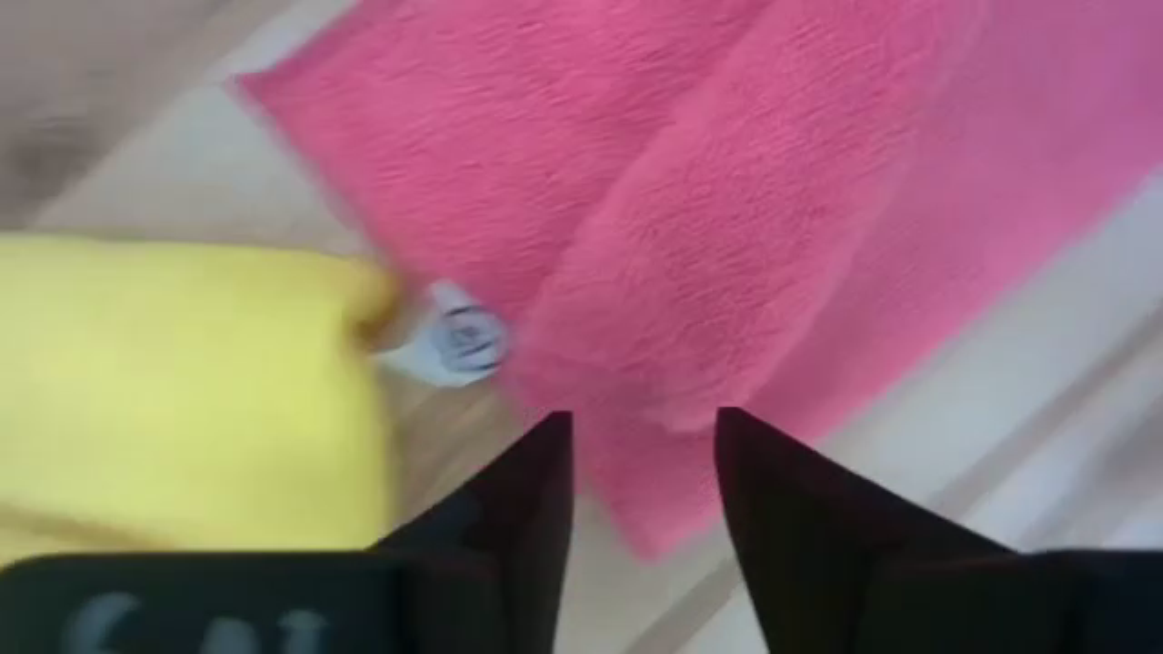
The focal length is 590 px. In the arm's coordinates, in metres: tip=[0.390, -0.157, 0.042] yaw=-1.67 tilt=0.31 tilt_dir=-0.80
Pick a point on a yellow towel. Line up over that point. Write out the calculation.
Yellow towel: pixel (195, 426)
Spot straight below the gripper: (592, 386)
Error right in the image: about -0.088 m
Error up in the image: about -0.002 m
Image right, in the arm's axes = (cos(yaw), sin(yaw)) = (cos(-1.67), sin(-1.67)) = (-0.099, -0.995)
Image up, in the arm's axes = (-sin(yaw), cos(yaw)) = (0.995, -0.099)
Move = error right * image right + error up * image up = -0.088 * (-0.099, -0.995) + (-0.002) * (0.995, -0.099) = (0.007, 0.088) m
Goal = tip + move = (0.390, -0.157) + (0.007, 0.088) = (0.397, -0.069) m
Length of the move = sqrt(0.007^2 + 0.088^2) = 0.088 m
Lined up before moving (within 0.02 m)? 0.088 >= 0.02, so no
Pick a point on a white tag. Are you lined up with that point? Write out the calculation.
White tag: pixel (449, 355)
Spot straight below the gripper: (592, 386)
Error right in the image: about -0.035 m
Error up in the image: about 0.011 m
Image right, in the arm's axes = (cos(yaw), sin(yaw)) = (cos(-1.67), sin(-1.67)) = (-0.099, -0.995)
Image up, in the arm's axes = (-sin(yaw), cos(yaw)) = (0.995, -0.099)
Move = error right * image right + error up * image up = -0.035 * (-0.099, -0.995) + 0.011 * (0.995, -0.099) = (0.014, 0.034) m
Goal = tip + move = (0.390, -0.157) + (0.014, 0.034) = (0.404, -0.123) m
Length of the move = sqrt(0.014^2 + 0.034^2) = 0.037 m
Lined up (within 0.02 m)? 0.037 >= 0.02, so no
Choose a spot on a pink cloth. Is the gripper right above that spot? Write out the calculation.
Pink cloth: pixel (736, 188)
Spot straight below the gripper: (592, 386)
Error right in the image: about 0.037 m
Error up in the image: about 0.051 m
Image right, in the arm's axes = (cos(yaw), sin(yaw)) = (cos(-1.67), sin(-1.67)) = (-0.099, -0.995)
Image up, in the arm's axes = (-sin(yaw), cos(yaw)) = (0.995, -0.099)
Move = error right * image right + error up * image up = 0.037 * (-0.099, -0.995) + 0.051 * (0.995, -0.099) = (0.047, -0.042) m
Goal = tip + move = (0.390, -0.157) + (0.047, -0.042) = (0.437, -0.199) m
Length of the move = sqrt(0.047^2 + (-0.042)^2) = 0.063 m
Lined up (within 0.02 m)? 0.063 >= 0.02, so no
